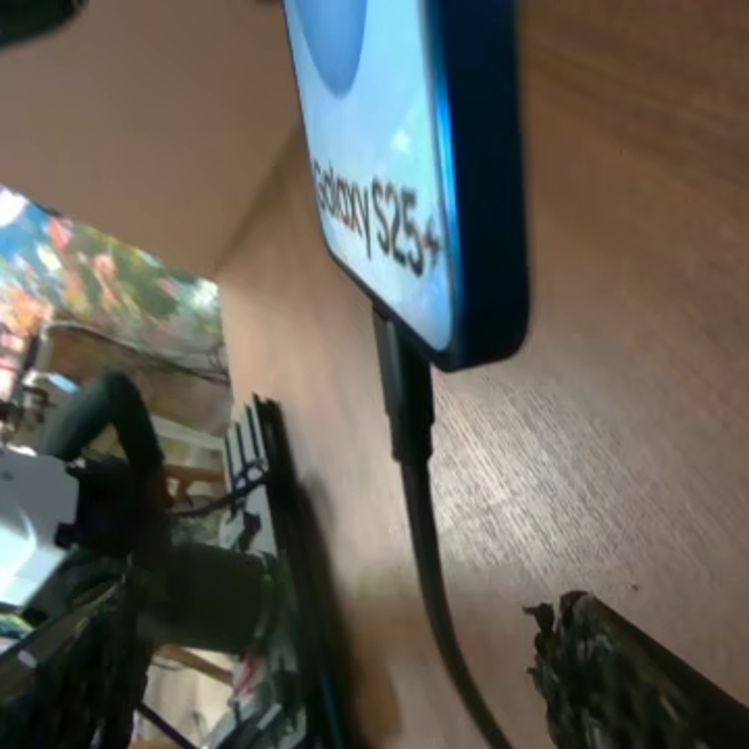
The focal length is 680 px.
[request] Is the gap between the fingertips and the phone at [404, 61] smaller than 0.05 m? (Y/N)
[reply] N
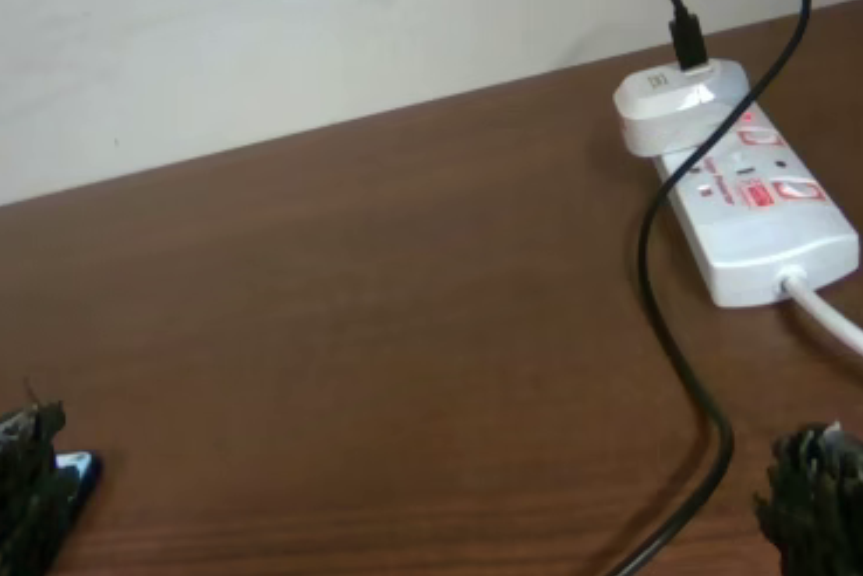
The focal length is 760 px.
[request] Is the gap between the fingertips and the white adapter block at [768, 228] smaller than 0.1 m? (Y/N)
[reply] N
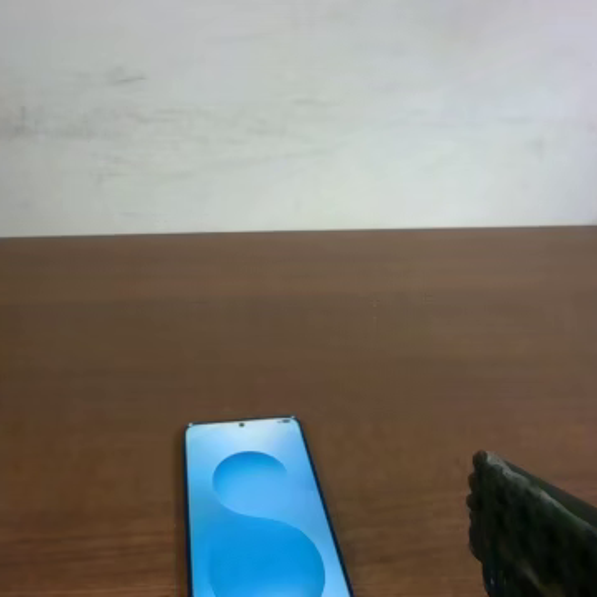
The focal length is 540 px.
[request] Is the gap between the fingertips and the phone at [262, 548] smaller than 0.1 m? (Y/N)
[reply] N
